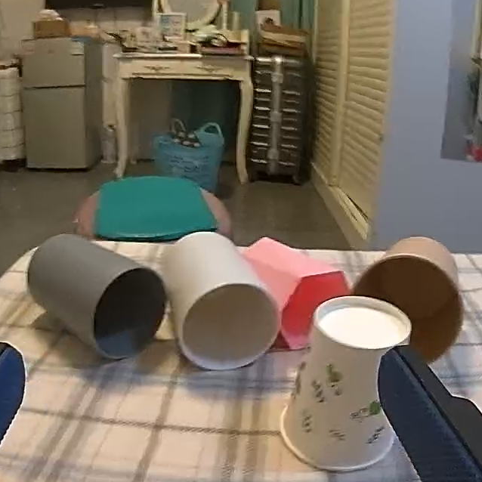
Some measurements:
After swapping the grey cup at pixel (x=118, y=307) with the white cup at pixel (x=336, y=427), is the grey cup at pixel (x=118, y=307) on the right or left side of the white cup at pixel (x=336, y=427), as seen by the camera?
Right.
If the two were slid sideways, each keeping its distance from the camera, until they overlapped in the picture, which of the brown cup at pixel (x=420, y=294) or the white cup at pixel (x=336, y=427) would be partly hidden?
The brown cup.
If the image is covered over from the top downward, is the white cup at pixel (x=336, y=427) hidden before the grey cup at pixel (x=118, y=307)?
No.
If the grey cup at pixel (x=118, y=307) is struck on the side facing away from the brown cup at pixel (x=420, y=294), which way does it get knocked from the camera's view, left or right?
Right.
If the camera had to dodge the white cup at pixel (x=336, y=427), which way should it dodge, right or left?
Left.
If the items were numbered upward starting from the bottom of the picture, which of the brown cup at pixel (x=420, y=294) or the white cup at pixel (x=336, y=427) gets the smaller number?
The white cup.
